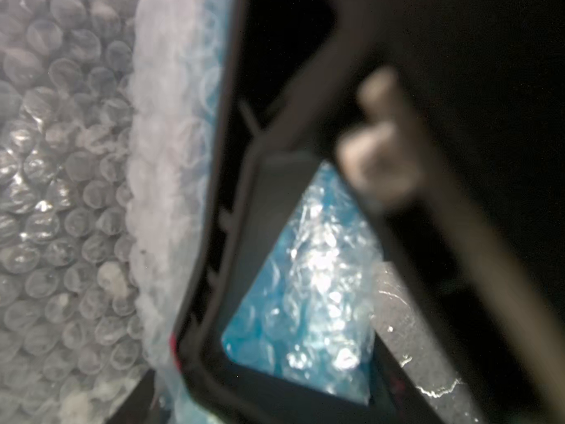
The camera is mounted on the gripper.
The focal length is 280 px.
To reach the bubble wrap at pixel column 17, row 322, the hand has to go left.
